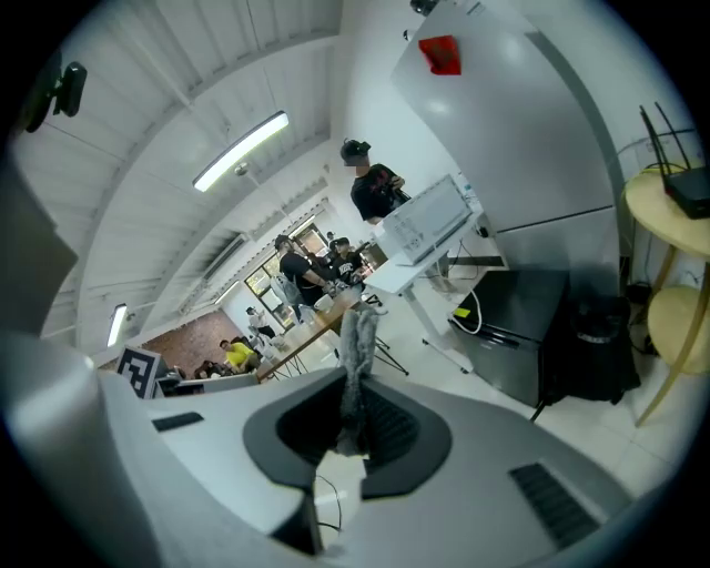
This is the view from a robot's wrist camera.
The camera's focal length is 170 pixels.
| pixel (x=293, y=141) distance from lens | 7ft. |
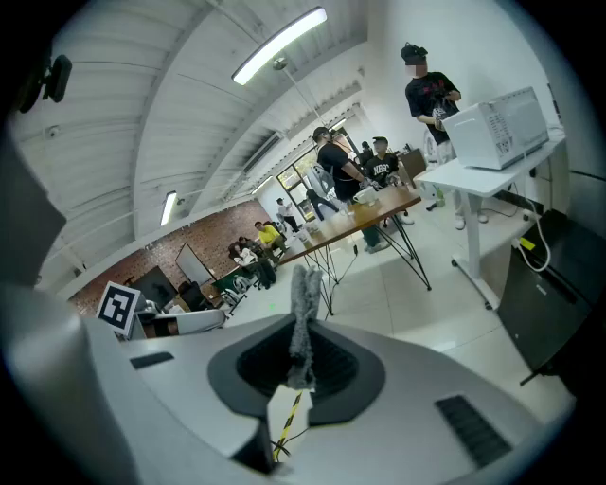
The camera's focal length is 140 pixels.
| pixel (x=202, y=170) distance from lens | 9ft. |
